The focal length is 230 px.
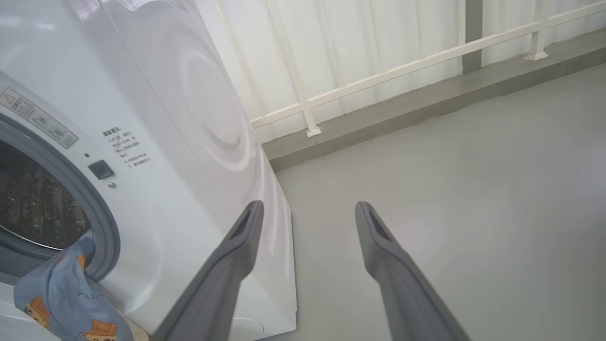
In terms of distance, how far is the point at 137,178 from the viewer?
0.274m

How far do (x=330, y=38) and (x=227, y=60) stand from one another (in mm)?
490

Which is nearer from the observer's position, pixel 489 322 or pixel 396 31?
pixel 489 322

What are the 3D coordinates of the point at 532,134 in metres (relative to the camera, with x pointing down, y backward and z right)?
(-0.185, -0.767, 0.796)

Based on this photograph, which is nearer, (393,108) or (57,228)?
(57,228)

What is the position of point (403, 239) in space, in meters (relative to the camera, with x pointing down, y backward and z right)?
(0.136, -0.618, 0.272)

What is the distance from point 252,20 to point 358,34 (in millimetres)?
482

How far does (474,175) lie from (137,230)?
87.3cm

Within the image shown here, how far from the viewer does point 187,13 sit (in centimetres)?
45.3

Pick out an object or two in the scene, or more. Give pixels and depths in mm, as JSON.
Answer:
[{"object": "grey gasket", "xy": [102, 222], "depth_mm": 324}]

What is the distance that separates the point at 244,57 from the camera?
1.073 metres

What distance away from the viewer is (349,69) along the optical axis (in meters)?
1.143

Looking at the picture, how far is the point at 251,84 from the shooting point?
1137 millimetres

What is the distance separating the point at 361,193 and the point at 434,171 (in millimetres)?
258

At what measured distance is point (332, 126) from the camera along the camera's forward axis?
4.074ft

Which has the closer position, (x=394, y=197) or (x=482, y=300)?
(x=482, y=300)

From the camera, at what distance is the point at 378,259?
8.1cm

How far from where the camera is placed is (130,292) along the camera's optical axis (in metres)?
0.407
